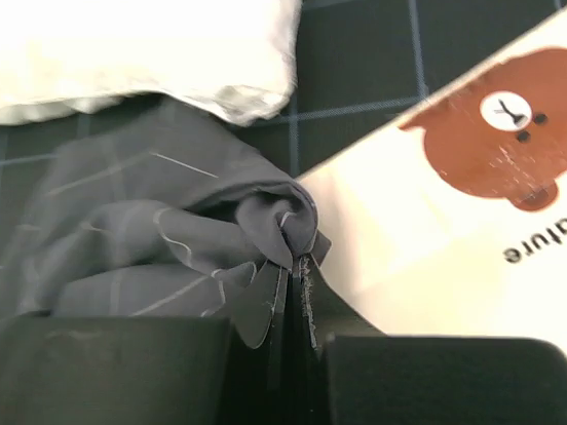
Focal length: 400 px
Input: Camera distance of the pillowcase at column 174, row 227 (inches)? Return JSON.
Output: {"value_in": 8.2}
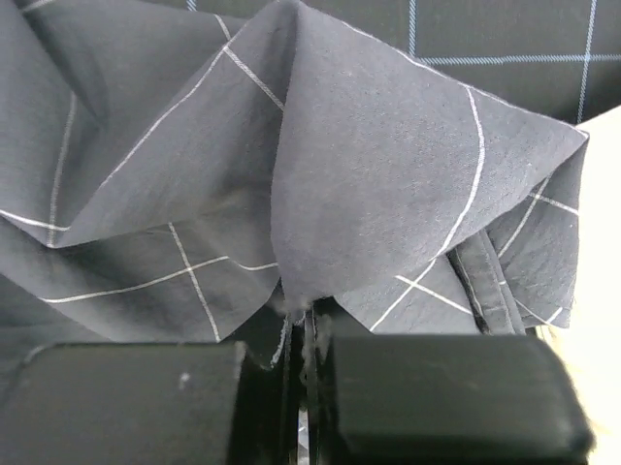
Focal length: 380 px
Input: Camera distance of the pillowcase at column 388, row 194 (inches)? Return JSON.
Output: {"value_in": 4.1}
